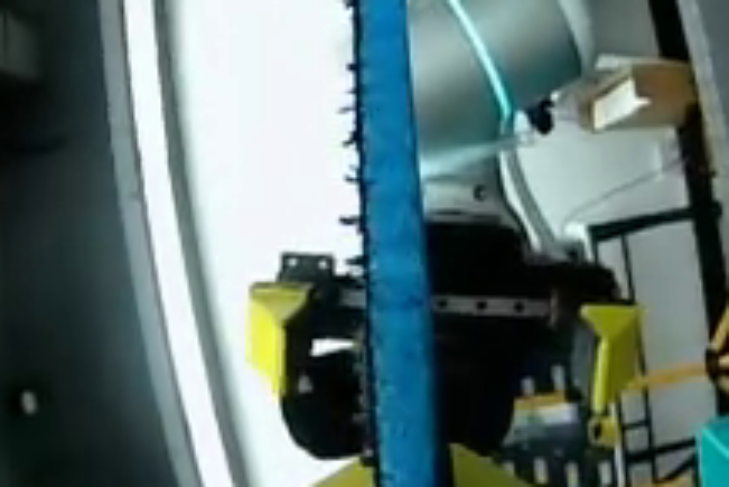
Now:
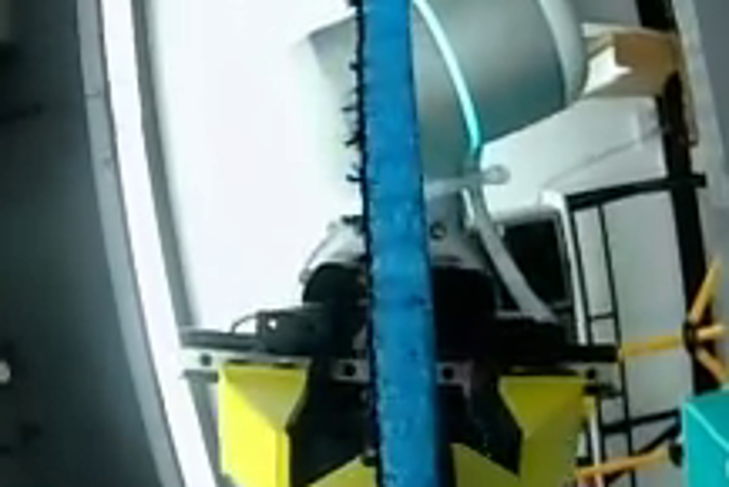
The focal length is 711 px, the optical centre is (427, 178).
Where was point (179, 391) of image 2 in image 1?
[205, 422]
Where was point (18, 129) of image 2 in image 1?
[44, 163]
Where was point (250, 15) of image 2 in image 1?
[278, 49]
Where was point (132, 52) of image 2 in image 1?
[157, 87]
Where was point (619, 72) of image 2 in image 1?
[640, 103]
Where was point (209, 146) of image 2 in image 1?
[235, 180]
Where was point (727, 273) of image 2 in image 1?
out of view
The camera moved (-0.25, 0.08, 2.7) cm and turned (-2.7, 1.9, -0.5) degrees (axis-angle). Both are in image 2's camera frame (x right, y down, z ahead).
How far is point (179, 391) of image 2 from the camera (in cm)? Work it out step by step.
Same point in image 1: (205, 422)
Lens distortion: too large to triangulate
Estimated depth ~ 304.6 cm
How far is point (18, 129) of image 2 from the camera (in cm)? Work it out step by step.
Same point in image 1: (44, 163)
Lens distortion: too large to triangulate
Estimated depth ~ 301.7 cm
